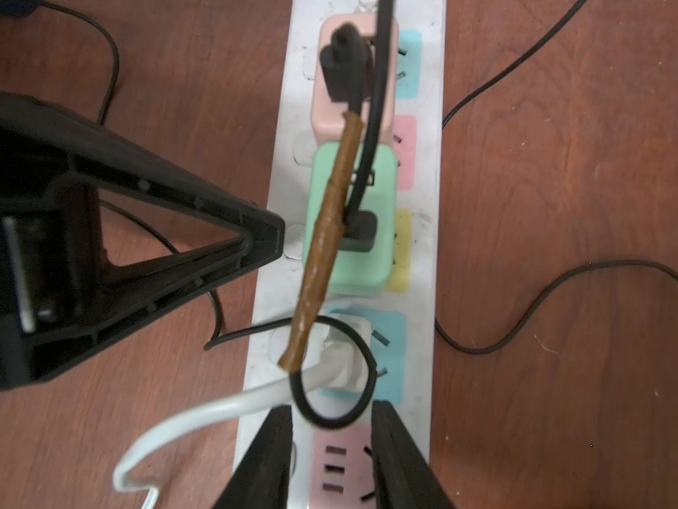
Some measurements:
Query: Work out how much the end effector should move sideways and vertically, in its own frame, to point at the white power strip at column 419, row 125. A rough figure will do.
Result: right 4 cm, then up 8 cm
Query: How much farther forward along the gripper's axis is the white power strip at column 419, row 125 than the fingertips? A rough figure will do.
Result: roughly 9 cm
